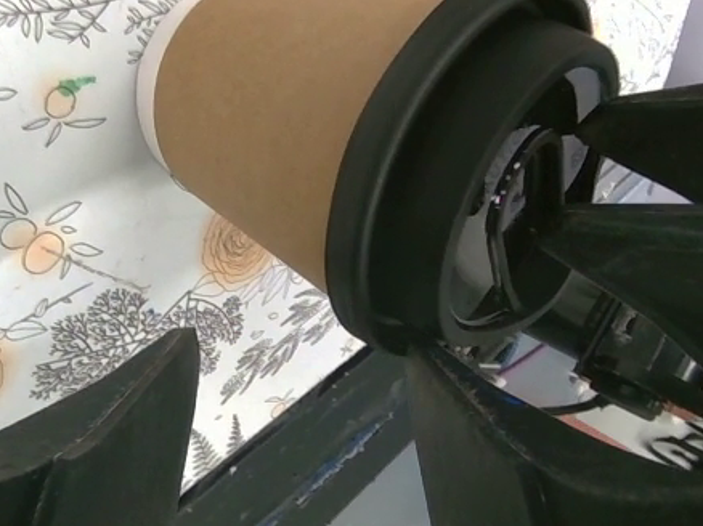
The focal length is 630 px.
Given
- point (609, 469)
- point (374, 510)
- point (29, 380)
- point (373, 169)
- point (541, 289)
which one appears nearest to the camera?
point (609, 469)

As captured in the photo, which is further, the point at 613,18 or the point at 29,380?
the point at 613,18

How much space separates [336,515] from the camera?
1.322ft

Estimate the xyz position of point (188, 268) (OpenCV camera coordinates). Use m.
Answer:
(-0.057, 0.002, 0.215)

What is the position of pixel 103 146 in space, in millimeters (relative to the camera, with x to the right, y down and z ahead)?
(-69, -32, 171)

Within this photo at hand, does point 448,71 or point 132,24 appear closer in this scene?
point 448,71

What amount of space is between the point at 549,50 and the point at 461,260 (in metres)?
0.042

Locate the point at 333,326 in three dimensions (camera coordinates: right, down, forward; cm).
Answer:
(-0.9, 3.1, 30.6)

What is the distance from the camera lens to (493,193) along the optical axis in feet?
0.406

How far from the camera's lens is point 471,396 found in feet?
0.334

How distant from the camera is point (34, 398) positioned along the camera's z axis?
185 mm

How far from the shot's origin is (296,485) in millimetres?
348

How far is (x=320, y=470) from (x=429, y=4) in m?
0.297

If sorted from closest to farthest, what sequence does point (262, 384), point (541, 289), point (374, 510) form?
1. point (541, 289)
2. point (262, 384)
3. point (374, 510)

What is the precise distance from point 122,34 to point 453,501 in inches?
5.48

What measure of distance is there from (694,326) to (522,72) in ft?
0.200

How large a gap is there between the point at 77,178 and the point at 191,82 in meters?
0.046

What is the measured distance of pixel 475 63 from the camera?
0.117m

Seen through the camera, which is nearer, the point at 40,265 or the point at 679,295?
the point at 679,295

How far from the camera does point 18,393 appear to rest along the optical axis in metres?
0.181

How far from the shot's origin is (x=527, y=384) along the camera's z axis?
2.018 feet

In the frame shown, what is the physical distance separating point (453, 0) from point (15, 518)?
10.6 cm

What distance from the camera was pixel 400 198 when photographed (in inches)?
4.57
